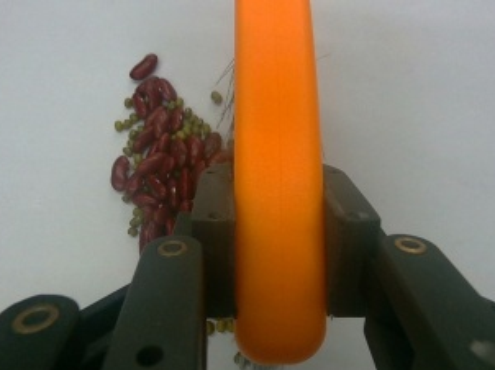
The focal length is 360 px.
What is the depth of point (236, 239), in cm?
8.8
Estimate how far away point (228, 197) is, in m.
0.090
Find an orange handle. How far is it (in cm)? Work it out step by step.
Location: (279, 187)
Edges: (235, 182), (322, 181)
Size in pixels = sqrt((322 - 235)^2 + (182 - 181)^2) = 87 px
Actual size ≈ 2.2 cm
Distance = focal length * actual size / size in pixels = 360 * 2.2 / 87 = 9.1 cm
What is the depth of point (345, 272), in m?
0.082
